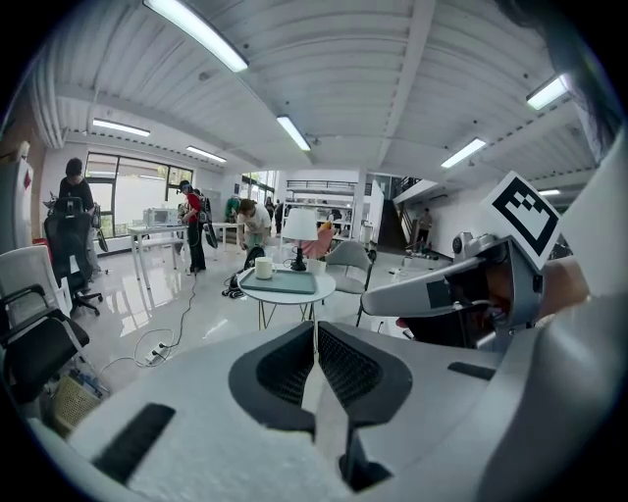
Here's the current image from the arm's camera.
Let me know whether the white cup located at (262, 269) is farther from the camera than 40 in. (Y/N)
N
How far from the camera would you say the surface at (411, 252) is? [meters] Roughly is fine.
~4.32 m
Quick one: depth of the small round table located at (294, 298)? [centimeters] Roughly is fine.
~55 cm
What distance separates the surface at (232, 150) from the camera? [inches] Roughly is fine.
~127 in
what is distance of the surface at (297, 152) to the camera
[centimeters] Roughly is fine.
~356 cm
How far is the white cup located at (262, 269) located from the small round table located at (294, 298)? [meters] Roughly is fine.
~0.23 m
